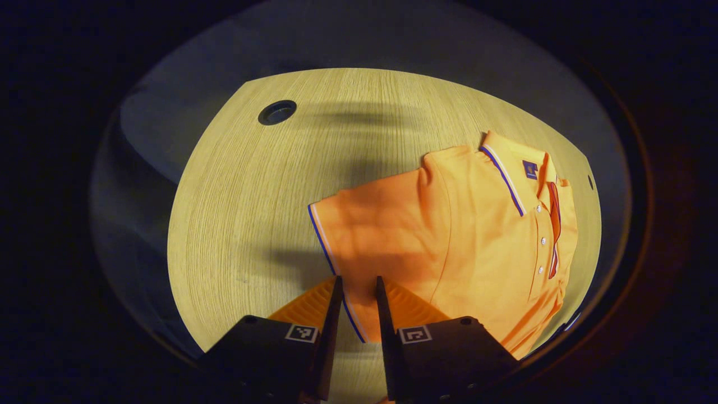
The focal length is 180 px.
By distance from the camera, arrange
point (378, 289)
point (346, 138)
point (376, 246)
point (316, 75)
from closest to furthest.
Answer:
point (378, 289)
point (376, 246)
point (346, 138)
point (316, 75)

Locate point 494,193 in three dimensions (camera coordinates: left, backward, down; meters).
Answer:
(-0.138, -0.145, -0.014)

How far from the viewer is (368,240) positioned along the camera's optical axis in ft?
0.491

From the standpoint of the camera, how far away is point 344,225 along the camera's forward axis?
0.504ft

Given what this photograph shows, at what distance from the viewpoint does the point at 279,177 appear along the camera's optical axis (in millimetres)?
166

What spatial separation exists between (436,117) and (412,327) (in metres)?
0.236

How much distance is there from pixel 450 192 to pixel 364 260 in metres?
0.108

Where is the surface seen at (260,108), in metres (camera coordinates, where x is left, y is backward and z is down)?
(0.143, -0.195, -0.160)

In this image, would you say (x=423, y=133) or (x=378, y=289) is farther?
(x=423, y=133)

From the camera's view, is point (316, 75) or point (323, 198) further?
point (316, 75)

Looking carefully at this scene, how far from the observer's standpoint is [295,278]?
14.3 cm

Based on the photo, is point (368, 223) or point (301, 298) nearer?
point (301, 298)

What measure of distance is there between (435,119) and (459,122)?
36mm

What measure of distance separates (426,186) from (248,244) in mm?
185

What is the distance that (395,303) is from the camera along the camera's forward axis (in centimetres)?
9.8

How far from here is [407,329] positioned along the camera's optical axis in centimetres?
6.1

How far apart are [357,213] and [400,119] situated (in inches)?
5.26

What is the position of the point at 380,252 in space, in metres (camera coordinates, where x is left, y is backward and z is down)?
(-0.018, -0.147, 0.044)

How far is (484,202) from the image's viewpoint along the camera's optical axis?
14.7cm

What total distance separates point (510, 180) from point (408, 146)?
0.431 feet

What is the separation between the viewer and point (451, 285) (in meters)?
0.137

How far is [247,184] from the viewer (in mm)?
165

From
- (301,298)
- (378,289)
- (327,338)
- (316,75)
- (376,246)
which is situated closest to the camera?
(327,338)
